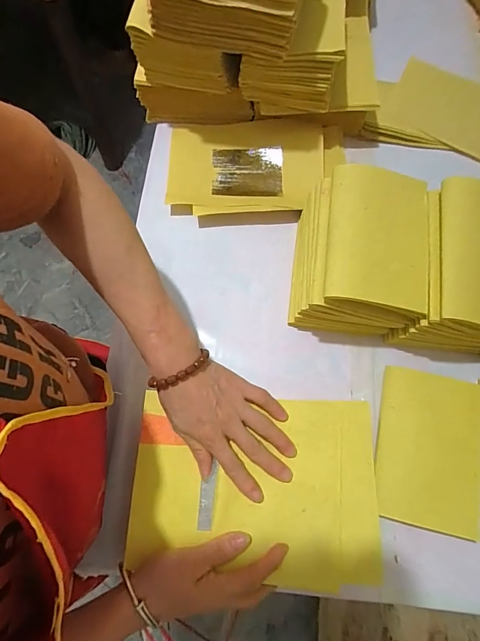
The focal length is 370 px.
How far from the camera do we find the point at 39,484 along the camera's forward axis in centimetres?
22.0

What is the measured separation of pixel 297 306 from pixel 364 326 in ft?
0.277

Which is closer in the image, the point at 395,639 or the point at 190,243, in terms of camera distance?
the point at 190,243

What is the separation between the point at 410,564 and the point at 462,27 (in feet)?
2.996

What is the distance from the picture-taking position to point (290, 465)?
36.2 centimetres

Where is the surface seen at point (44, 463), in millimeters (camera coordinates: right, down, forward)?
(-119, 87, 224)

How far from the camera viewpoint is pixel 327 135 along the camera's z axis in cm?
58.8

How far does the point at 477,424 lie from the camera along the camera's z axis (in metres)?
0.410

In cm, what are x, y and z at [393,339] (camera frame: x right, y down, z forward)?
(18.4, 2.3, 44.3)

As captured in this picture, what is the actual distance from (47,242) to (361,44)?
1402 millimetres

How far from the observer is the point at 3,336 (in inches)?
7.73

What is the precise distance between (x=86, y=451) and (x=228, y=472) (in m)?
0.129

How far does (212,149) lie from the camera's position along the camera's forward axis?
22.17 inches

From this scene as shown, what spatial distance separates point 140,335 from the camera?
0.330m

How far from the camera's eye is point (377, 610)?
1085mm

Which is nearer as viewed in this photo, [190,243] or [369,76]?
[190,243]

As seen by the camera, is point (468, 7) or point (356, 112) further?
point (468, 7)

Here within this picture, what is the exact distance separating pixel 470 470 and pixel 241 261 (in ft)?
1.190

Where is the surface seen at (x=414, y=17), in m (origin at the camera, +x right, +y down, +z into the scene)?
(0.340, -0.590, 0.719)

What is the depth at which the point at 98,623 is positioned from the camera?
28.9 cm

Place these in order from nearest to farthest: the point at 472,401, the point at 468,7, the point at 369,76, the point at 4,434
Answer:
the point at 4,434 → the point at 472,401 → the point at 369,76 → the point at 468,7

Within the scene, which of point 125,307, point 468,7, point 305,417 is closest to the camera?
point 125,307

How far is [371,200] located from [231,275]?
0.650ft
